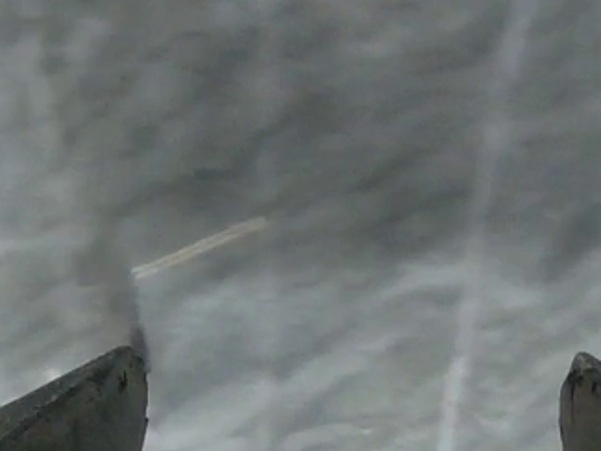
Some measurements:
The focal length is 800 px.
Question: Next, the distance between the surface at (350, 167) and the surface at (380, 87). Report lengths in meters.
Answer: My estimate is 0.015 m.

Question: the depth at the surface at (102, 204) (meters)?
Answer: It's roughly 0.137 m from the lens.

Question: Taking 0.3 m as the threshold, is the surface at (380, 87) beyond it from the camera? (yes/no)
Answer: No.

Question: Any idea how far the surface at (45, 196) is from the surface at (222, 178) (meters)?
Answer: About 0.029 m.

